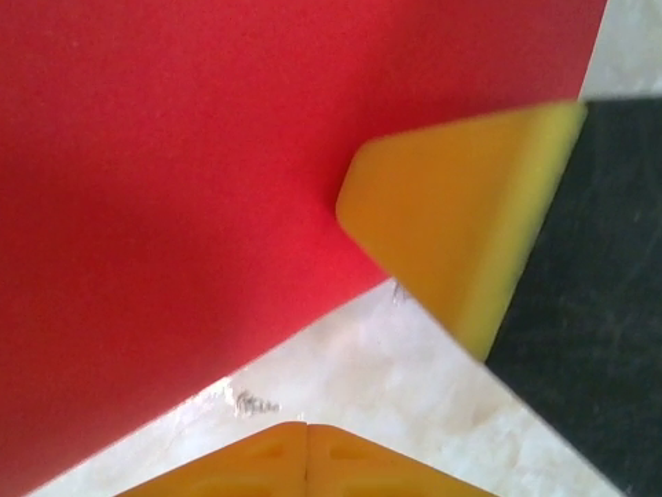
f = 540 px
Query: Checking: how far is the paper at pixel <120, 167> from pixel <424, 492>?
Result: 5.5 cm
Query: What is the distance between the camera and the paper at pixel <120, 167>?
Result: 6.1 cm
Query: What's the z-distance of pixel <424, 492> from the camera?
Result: 6.9 cm
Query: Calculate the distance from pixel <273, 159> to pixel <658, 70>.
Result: 20.6 cm
